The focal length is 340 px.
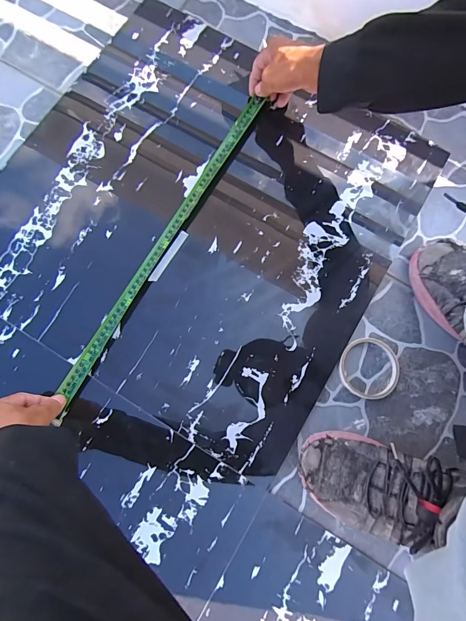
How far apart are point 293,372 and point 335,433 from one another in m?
0.10

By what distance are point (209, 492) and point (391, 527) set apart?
8.78 inches

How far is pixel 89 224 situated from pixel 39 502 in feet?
1.29

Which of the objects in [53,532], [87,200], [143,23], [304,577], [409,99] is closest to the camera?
[53,532]

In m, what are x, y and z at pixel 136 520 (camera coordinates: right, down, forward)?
(-0.124, 0.271, 0.434)

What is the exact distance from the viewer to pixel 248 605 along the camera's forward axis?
1.379ft

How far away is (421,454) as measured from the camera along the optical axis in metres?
0.47

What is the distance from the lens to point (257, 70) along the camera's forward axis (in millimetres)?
530

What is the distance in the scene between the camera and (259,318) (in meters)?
0.49

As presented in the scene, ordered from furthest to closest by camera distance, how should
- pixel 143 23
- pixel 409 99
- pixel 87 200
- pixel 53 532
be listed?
1. pixel 143 23
2. pixel 87 200
3. pixel 409 99
4. pixel 53 532

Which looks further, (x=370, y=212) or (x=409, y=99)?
(x=370, y=212)

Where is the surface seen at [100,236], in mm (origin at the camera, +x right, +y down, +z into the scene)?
(-201, -112, 511)

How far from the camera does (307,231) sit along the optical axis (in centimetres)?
51.8

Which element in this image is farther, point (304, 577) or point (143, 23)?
point (143, 23)

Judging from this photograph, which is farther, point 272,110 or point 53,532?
point 272,110

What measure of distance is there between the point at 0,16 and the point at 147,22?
26.9 centimetres

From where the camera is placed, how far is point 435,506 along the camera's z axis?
0.36 meters

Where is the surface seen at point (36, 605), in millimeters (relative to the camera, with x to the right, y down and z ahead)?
(-97, 147, 167)

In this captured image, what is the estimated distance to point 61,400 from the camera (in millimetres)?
449

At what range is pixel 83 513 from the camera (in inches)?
9.59

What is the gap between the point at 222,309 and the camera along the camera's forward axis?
49.3cm

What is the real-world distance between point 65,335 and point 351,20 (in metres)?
0.68

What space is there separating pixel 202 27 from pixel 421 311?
603 mm
